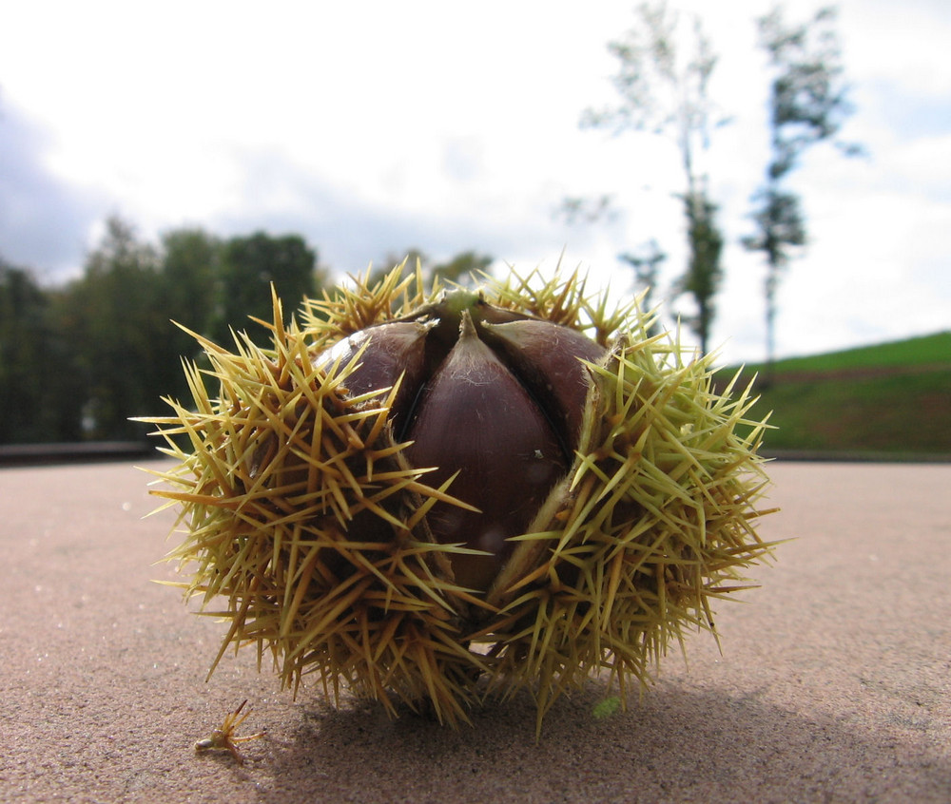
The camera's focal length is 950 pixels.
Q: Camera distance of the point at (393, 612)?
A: 117 mm
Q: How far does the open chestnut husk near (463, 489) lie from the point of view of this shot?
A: 118 mm
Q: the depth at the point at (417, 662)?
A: 117 mm
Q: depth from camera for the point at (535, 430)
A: 119 mm
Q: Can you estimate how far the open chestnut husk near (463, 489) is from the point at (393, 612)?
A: 17 mm
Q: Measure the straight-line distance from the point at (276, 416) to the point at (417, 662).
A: 35 mm
